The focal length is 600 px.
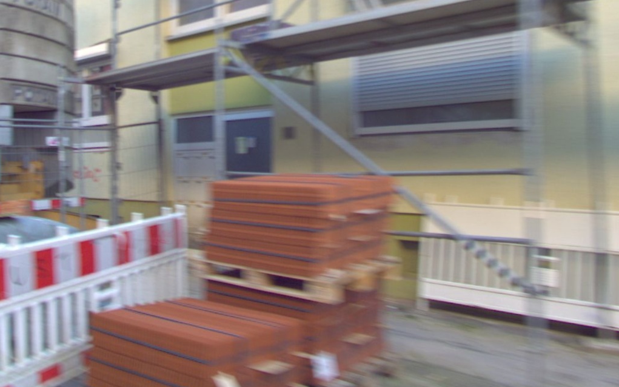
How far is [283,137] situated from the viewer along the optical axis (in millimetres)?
7194

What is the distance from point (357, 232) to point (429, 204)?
0.63 meters

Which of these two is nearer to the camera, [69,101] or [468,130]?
[468,130]

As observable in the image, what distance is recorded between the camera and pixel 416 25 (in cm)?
513

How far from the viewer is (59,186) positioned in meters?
7.47

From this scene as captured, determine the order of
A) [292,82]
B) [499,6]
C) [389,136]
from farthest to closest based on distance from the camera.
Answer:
[292,82] > [389,136] > [499,6]

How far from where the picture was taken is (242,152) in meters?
7.79

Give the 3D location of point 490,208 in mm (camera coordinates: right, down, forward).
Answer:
(1599, 126, 5805)

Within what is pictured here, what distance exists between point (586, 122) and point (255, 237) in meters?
3.93

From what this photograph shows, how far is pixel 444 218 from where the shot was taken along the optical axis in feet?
13.5

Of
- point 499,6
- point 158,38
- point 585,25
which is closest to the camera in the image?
point 499,6

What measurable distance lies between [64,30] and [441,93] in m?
4.70

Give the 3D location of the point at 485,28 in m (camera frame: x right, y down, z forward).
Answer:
(1.48, -1.38, 5.42)

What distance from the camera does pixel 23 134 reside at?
24.3 ft

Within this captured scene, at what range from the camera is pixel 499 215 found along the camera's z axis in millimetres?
5755

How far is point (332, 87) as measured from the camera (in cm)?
678

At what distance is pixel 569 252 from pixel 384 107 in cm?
211

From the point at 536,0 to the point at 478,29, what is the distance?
908mm

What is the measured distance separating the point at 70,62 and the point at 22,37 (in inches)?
40.1

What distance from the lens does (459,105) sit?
237 inches

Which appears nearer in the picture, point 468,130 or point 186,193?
point 468,130

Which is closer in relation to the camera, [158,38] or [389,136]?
[389,136]

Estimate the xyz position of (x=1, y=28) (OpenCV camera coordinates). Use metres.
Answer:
(-3.48, -1.82, 6.34)
